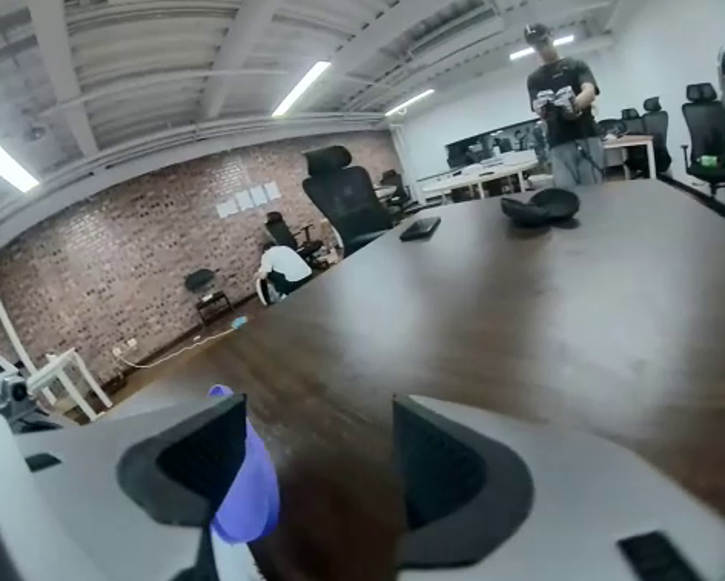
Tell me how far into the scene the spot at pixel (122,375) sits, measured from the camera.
196 centimeters
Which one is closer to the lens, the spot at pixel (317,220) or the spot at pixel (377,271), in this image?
the spot at pixel (377,271)
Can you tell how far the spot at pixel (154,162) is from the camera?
212 centimeters
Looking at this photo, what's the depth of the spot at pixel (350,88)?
351 centimeters
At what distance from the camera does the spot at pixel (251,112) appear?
305 centimeters
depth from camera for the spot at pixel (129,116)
149 centimeters
